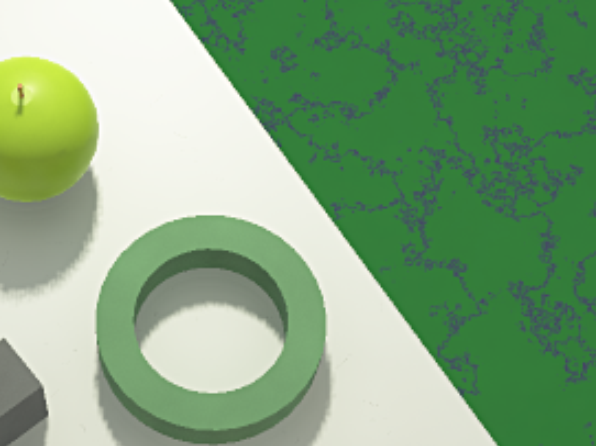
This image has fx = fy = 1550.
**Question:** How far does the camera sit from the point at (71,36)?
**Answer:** Around 84.6 cm.

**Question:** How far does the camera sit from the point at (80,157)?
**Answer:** Around 76.6 cm.

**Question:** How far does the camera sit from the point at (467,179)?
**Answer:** Around 179.8 cm.

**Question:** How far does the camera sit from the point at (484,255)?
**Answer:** Around 176.0 cm.

